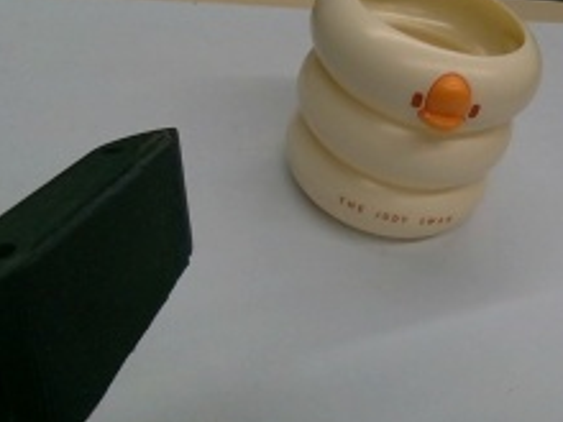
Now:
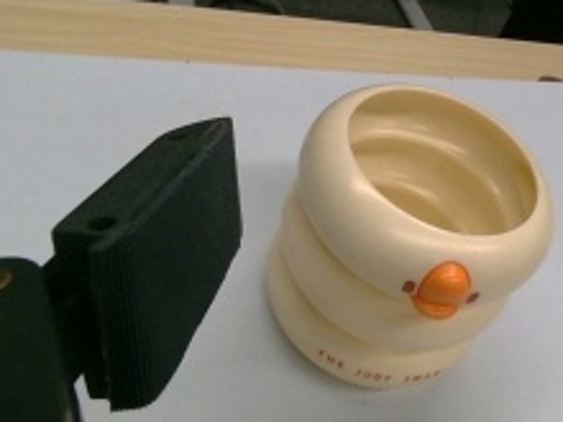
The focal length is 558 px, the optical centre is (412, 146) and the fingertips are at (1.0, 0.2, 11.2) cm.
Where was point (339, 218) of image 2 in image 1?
[352, 55]
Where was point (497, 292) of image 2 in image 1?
[499, 117]
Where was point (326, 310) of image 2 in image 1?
[342, 153]
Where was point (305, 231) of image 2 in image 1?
[322, 80]
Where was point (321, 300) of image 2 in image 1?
[337, 142]
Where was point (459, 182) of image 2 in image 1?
[452, 45]
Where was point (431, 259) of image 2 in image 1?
[435, 72]
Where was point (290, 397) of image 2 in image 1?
[314, 248]
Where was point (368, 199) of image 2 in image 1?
[379, 36]
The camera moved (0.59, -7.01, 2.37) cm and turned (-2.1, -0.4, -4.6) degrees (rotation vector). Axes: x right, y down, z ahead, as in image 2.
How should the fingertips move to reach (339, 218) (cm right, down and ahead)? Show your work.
In image 1: (352, 55)
Lens distortion: small
Corrected for the turn = (352, 55) rotated by (2.1, 0.4, 4.6) degrees = (364, 30)
Parallax in y = 30 - 218 = -188 px
Pixels from centre = 30 - 146 = -116 px
Depth = (focal length * move down - pixels from centre * move ahead) / parallax = (558 * (-7.01) - (-116) * 2.37) / (-188) = (-3911.58 - (-274.92)) / (-188) = -3636.66 / (-188) = 19.3 cm
Right of the camera = (x - centre x) * depth / focal length = (339 - 412) * 19.3 / 558 = -2.5 cm
Down from the camera = (y - centre y) * depth / focal length = (218 - 146) * 19.3 / 558 = 2.5 cm
Offset = (right, down, depth) - fingertips = (-2.5, 2.5, 19.3) - (1.0, 0.2, 11.2) = (-3.5, 2.3, 8.1) cm
Is that point where the fingertips would close? no
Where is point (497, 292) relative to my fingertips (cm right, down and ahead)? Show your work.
In image 1: (499, 117)
Lens distortion: small
Corrected for the turn = (499, 117) rotated by (2.1, 0.4, 4.6) degrees = (506, 104)
Parallax in y = 104 - 292 = -188 px
Pixels from centre = 104 - 146 = -42 px
Depth = (focal length * move down - pixels from centre * move ahead) / parallax = (558 * (-7.01) - (-42) * 2.37) / (-188) = (-3911.58 - (-99.54)) / (-188) = -3812.04 / (-188) = 20.3 cm
Right of the camera = (x - centre x) * depth / focal length = (497 - 412) * 20.3 / 558 = 3.1 cm
Down from the camera = (y - centre y) * depth / focal length = (292 - 146) * 20.3 / 558 = 5.3 cm
Offset = (right, down, depth) - fingertips = (3.1, 5.3, 20.3) - (1.0, 0.2, 11.2) = (2.1, 5.1, 9.1) cm
Is that point where the fingertips would close? no
